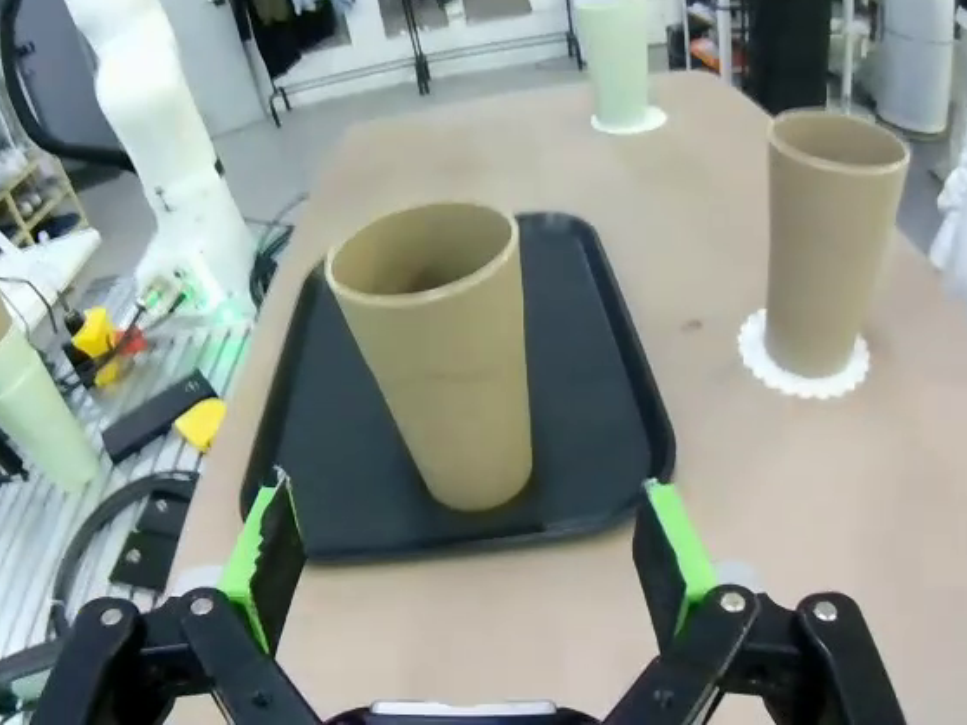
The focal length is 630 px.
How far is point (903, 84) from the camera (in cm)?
222.1
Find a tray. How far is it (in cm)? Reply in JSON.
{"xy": [366, 507], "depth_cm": 35.8}
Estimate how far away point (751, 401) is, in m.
0.368
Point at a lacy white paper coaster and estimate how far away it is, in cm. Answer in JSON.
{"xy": [773, 377], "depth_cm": 38.0}
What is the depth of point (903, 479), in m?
0.293
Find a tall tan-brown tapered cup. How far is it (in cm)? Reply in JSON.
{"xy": [465, 422], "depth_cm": 29.4}
